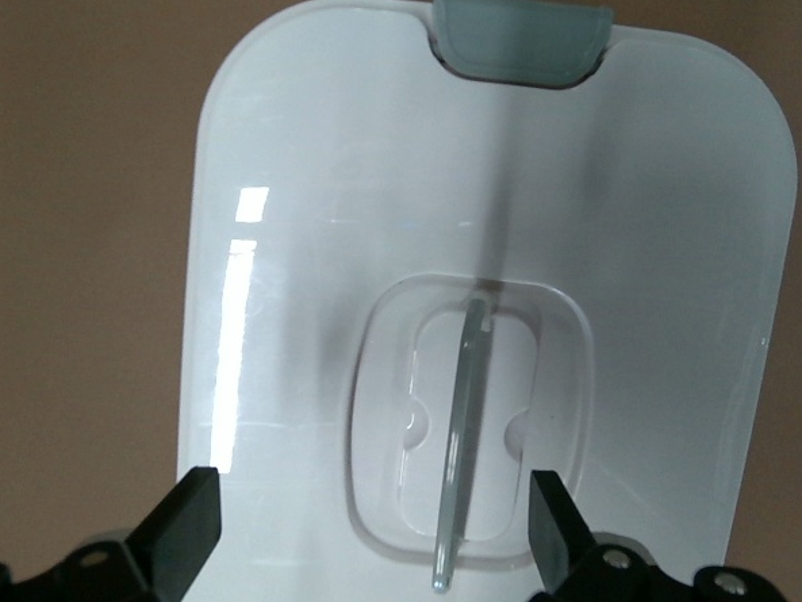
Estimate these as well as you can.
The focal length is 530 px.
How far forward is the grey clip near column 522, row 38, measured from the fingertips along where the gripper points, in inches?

2.1in

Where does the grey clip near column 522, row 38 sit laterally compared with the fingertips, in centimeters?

Right 5.4cm

